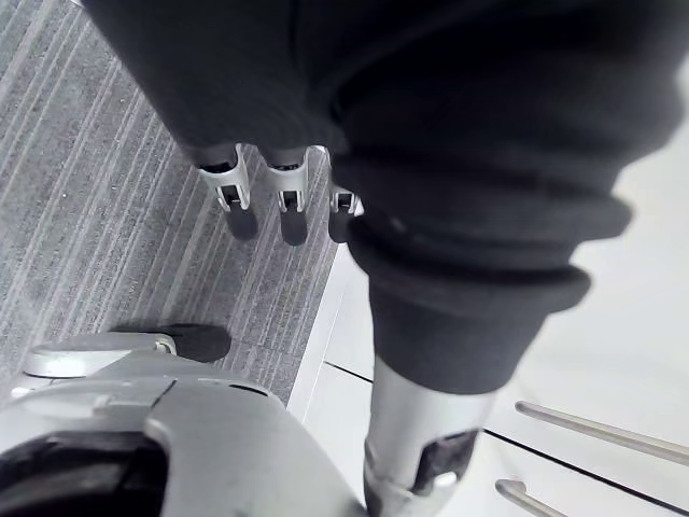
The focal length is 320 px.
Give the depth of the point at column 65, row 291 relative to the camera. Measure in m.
0.466

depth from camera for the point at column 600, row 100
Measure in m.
0.050

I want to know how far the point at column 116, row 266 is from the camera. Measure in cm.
48.8

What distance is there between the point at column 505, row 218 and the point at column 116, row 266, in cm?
57.6

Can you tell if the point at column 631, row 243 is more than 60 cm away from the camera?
no

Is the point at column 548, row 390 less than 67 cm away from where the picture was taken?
yes

